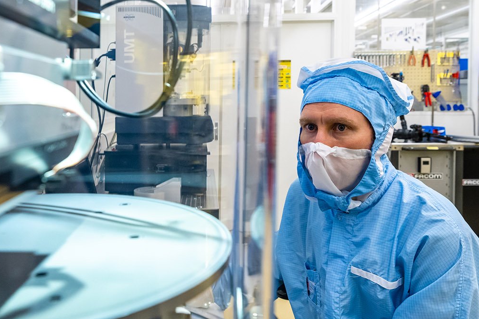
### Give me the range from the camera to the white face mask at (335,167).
149.6 centimetres

